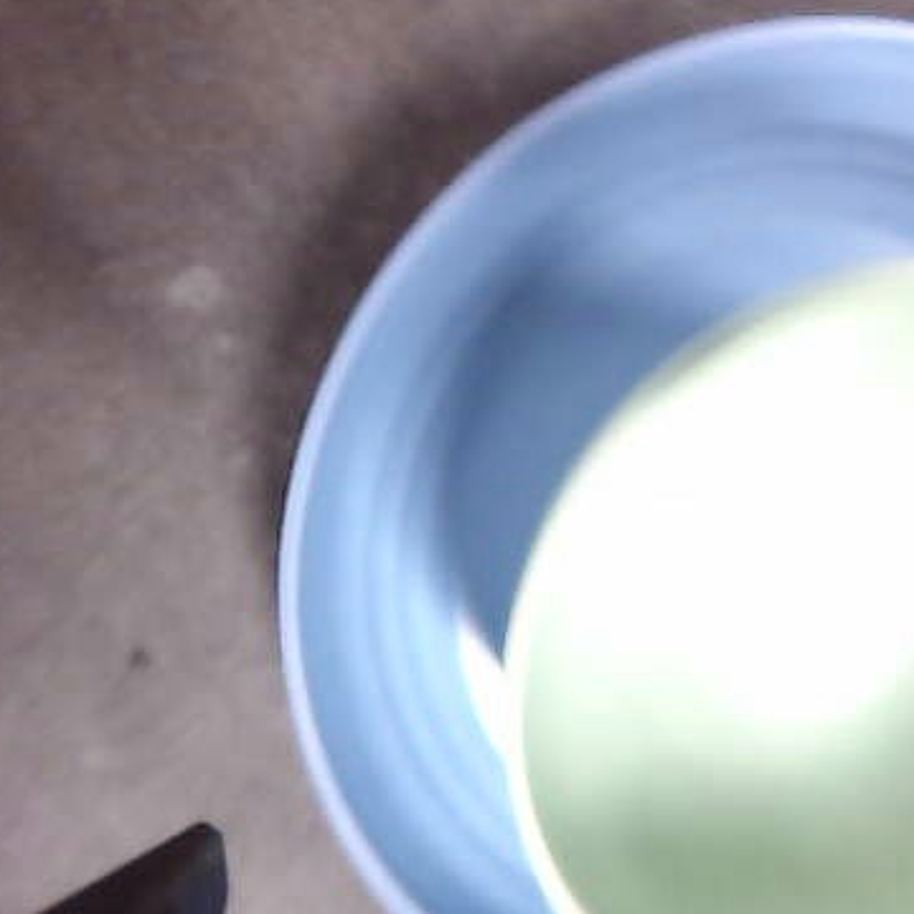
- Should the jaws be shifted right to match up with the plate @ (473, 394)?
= no
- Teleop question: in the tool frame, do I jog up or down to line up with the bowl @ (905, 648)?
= down
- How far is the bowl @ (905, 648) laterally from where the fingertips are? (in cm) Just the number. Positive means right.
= 5.5
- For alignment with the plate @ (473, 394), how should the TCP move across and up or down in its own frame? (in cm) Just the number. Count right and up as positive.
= [-2.9, 2.9]
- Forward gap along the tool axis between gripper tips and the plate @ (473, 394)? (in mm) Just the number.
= 98
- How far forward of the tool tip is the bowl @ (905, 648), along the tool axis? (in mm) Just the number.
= 110
